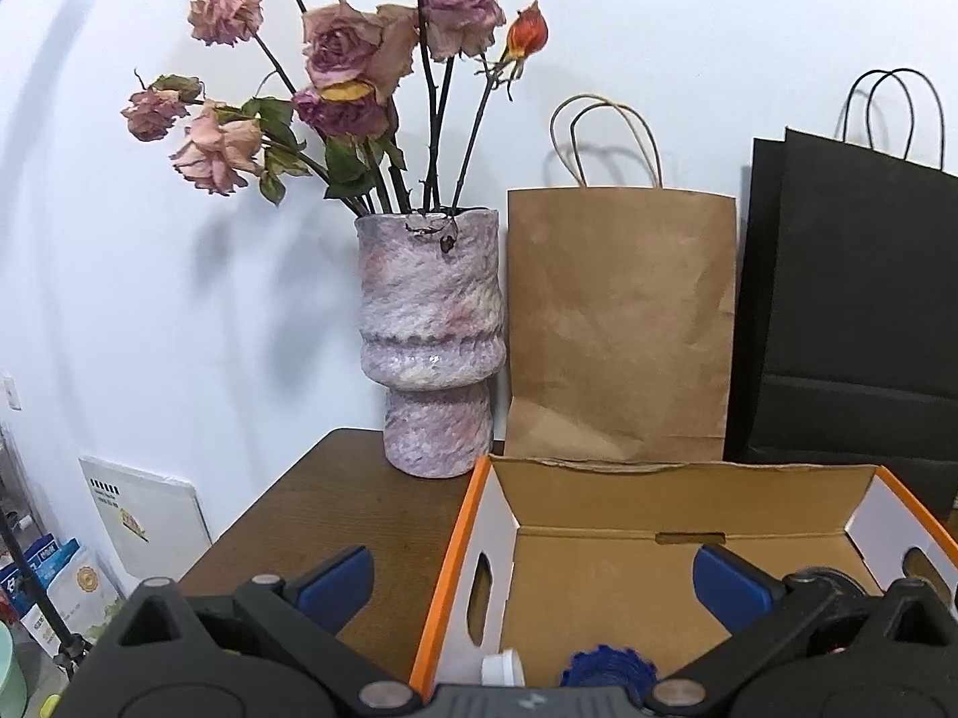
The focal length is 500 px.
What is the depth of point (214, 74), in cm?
41.8
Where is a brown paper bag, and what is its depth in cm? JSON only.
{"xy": [621, 281], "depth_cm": 41.3}
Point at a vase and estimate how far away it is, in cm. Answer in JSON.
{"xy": [430, 320], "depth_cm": 38.7}
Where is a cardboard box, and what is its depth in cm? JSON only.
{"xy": [580, 557], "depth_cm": 36.4}
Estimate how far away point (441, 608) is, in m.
0.221
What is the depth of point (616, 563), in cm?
35.7
